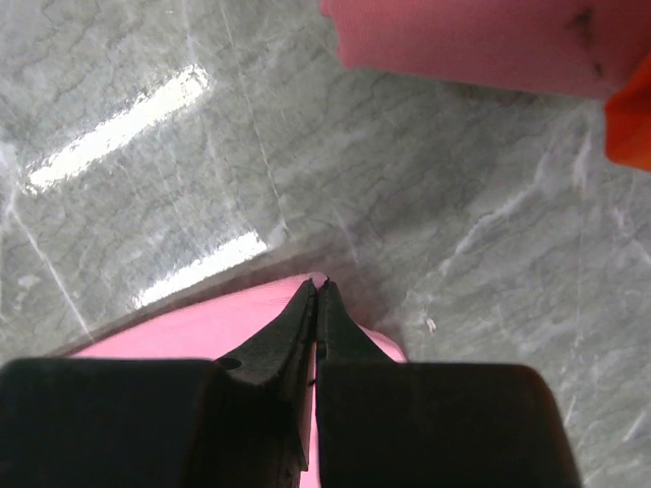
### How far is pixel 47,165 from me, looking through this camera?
14.4 centimetres.

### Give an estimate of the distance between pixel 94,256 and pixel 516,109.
17.3 centimetres.

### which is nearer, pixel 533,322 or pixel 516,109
Pixel 516,109.

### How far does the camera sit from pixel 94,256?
16.2 centimetres.

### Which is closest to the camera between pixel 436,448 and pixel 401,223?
Pixel 436,448.

